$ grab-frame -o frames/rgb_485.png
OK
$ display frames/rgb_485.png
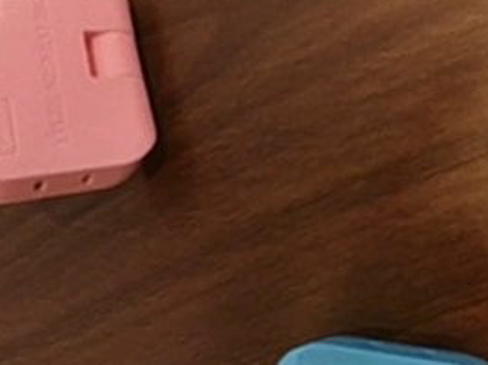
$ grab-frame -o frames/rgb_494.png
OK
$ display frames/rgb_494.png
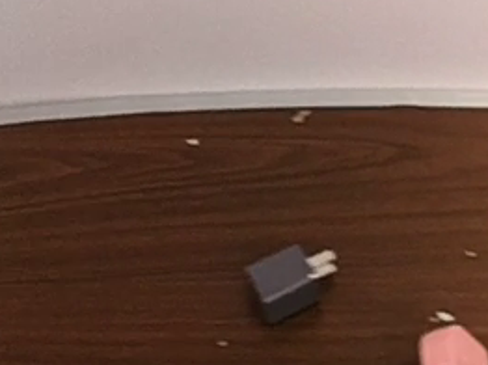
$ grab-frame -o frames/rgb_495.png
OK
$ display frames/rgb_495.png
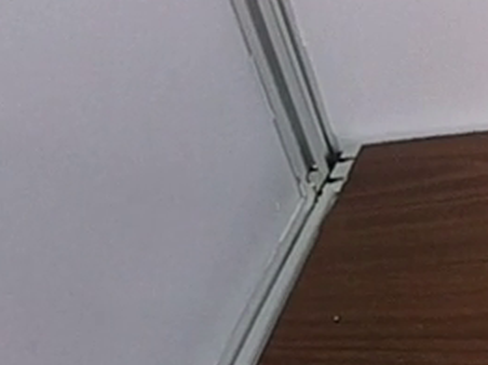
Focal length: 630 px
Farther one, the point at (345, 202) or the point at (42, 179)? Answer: the point at (345, 202)
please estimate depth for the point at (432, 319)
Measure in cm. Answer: about 27.9 centimetres
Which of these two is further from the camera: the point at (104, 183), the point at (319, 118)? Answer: the point at (319, 118)
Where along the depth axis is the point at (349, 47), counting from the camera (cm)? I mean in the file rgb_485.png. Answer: about 15.3 centimetres
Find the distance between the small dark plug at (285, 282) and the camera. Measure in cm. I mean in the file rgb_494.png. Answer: about 33.4 centimetres
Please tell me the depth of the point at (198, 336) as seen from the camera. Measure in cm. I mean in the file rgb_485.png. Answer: about 16.3 centimetres
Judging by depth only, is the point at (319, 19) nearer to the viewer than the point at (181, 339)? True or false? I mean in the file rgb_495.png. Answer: false
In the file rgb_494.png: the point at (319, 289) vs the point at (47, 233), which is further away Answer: the point at (47, 233)
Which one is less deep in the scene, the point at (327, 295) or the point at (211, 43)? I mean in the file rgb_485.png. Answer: the point at (327, 295)
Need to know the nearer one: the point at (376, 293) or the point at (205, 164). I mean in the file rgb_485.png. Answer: the point at (376, 293)
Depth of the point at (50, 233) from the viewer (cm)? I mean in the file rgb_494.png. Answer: about 41.3 centimetres
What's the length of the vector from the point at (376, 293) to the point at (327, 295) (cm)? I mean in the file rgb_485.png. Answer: about 1.3 centimetres
